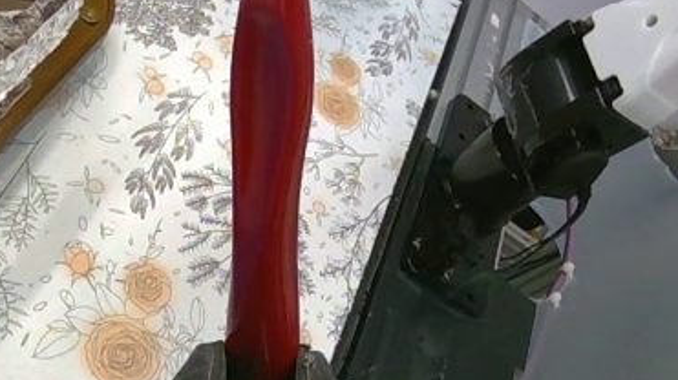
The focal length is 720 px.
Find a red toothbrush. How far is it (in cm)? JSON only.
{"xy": [273, 70], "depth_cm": 10.8}
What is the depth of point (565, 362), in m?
0.528
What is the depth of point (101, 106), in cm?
42.3
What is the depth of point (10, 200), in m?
0.370
